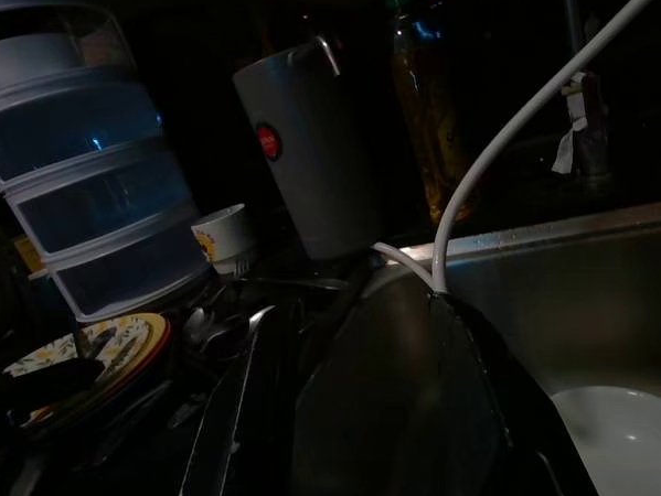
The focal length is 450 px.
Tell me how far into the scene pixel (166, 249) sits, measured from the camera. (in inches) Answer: 24.4 inches
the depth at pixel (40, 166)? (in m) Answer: 0.566 metres
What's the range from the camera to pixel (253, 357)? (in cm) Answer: 8.1 centimetres
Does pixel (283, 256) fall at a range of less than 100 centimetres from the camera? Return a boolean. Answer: true
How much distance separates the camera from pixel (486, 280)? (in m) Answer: 0.466 metres
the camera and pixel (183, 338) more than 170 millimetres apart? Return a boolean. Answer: true
